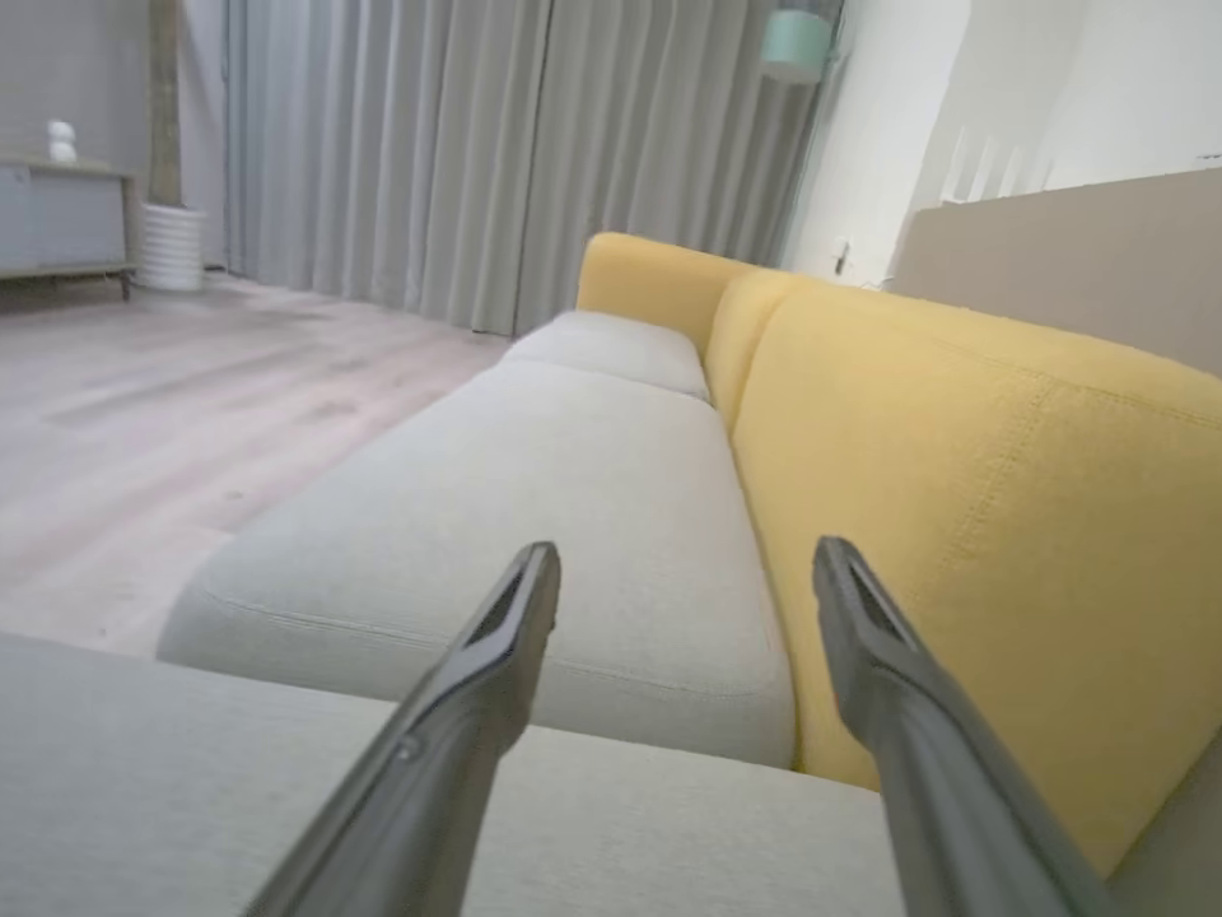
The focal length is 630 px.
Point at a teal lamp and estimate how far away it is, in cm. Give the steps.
Position in the image: (797, 42)
Opposite edges: (763, 39), (828, 53)
Size in pixels = √((828 − 763)² + (53 − 39)²) = 66 px
True size ≈ 27.0 cm
Distance from the camera = focal length × true size ÷ size in pixels = 630 × 27.0 ÷ 66 = 257.7 cm
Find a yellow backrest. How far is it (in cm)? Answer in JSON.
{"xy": [1068, 494], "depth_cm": 42.5}
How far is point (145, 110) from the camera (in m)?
2.52
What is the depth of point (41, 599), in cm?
90.5
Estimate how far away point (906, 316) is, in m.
0.75
